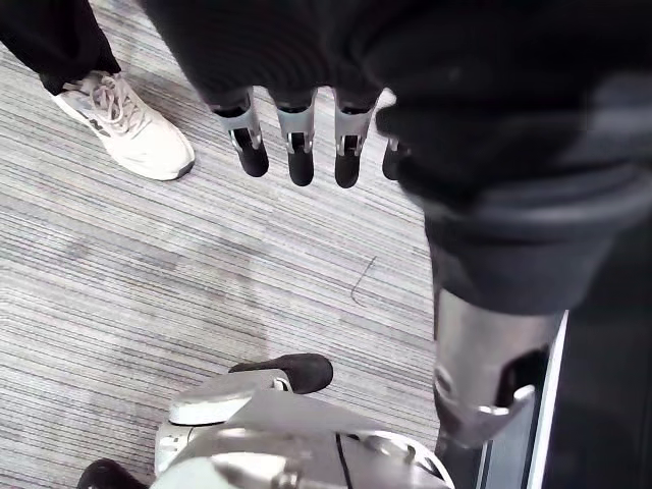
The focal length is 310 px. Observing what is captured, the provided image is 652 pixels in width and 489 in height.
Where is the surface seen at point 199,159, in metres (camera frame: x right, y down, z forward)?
(-0.250, -0.174, 0.573)

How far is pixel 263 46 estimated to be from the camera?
72 millimetres

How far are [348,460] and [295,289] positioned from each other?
0.479 metres

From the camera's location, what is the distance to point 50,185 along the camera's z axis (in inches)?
19.85

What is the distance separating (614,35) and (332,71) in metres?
0.057

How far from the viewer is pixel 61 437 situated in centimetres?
45.6

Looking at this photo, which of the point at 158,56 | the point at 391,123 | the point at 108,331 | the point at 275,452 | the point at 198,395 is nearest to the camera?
the point at 391,123

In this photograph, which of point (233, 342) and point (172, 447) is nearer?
point (172, 447)

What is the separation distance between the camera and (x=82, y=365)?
478 mm

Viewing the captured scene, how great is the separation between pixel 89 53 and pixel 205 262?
33.7 centimetres

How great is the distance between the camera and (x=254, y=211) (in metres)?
0.583

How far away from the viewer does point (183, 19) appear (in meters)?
0.066

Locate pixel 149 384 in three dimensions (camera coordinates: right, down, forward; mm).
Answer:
(-297, 211, 497)

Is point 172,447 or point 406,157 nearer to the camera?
point 406,157

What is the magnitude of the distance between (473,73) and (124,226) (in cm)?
60.6

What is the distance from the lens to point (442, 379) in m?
0.083

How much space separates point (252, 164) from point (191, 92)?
52.8 centimetres

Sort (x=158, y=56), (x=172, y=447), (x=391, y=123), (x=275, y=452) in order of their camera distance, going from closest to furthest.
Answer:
(x=391, y=123) → (x=275, y=452) → (x=172, y=447) → (x=158, y=56)

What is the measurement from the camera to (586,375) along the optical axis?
1.724 feet

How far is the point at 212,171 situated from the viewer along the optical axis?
57.5 centimetres

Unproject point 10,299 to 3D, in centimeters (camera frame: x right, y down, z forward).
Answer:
(-49.3, 7.0, 46.6)

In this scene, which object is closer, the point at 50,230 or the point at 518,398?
the point at 518,398

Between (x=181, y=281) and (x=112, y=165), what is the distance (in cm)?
23.4
